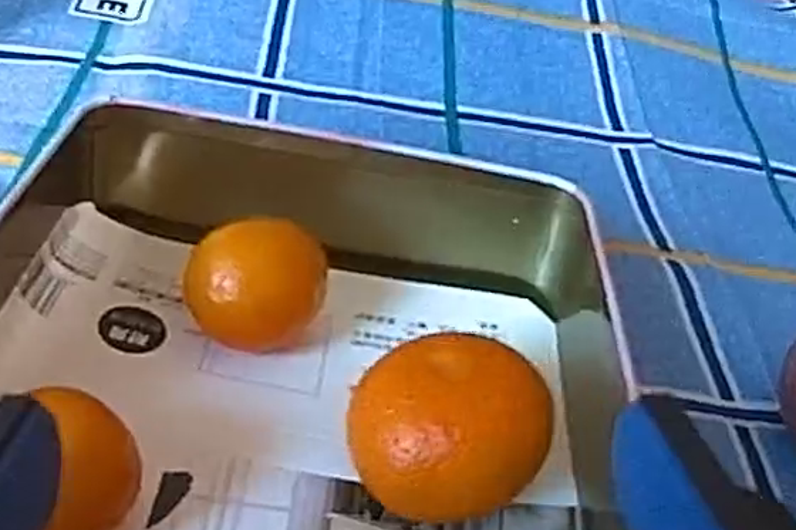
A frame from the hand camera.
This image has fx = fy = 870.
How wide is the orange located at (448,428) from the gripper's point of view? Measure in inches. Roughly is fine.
About 2 inches.
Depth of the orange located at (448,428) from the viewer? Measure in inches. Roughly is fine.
About 7 inches.
